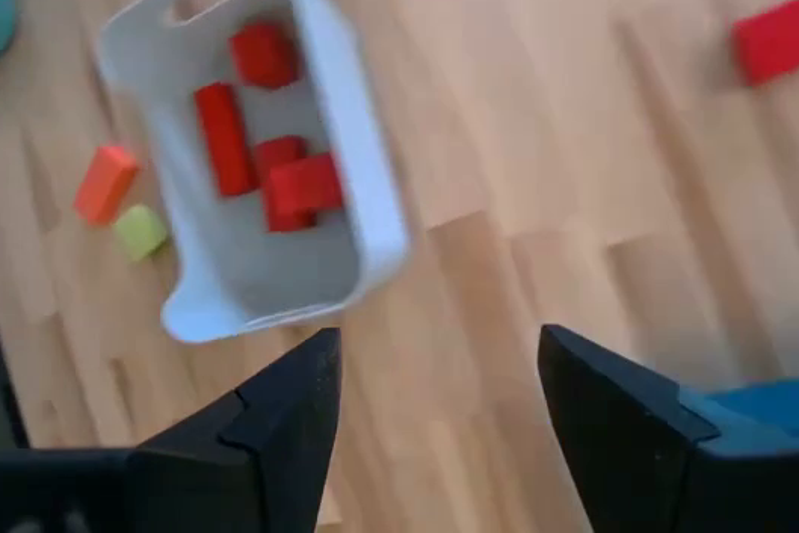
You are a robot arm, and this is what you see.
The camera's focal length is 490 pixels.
Operator: Along the gripper's forward direction, how far do the fingertips have left to the white tray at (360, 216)? Use centimetres. Round it. Don't use digits.
Robot: Fifteen centimetres.
Operator: Is the white tray right of the gripper or left of it?
Robot: Left.
